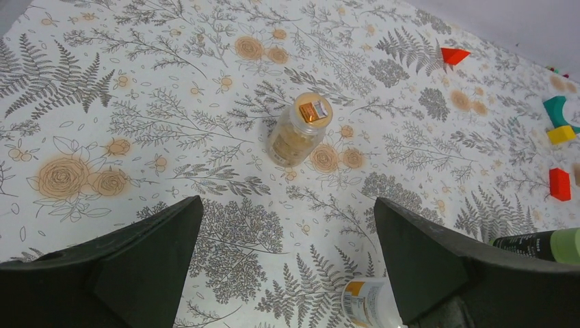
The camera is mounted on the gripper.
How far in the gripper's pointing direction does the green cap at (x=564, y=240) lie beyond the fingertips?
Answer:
The remaining forward travel before the fingers are even with the green cap at (x=564, y=240) is 6.1 cm.
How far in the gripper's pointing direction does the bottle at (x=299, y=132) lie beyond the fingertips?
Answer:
The remaining forward travel before the fingers are even with the bottle at (x=299, y=132) is 12.3 cm.
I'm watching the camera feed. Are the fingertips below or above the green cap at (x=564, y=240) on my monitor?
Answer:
In the 2D image, the fingertips are above the green cap at (x=564, y=240).
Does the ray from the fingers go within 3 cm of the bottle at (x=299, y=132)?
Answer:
no
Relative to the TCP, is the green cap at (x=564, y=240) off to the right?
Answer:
yes
